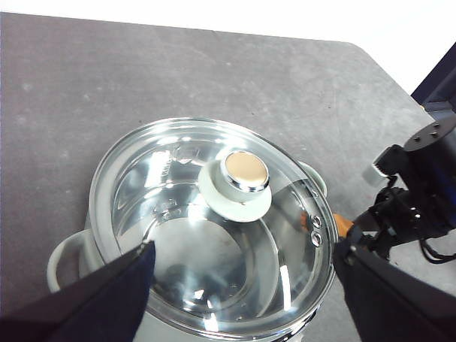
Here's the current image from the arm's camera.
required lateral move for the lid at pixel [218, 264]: left
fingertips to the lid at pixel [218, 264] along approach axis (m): 0.243
